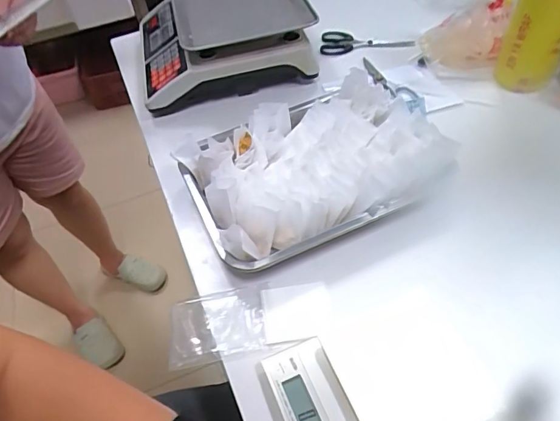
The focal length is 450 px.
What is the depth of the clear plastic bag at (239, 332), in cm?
53.3
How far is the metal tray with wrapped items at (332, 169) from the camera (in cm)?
63.4
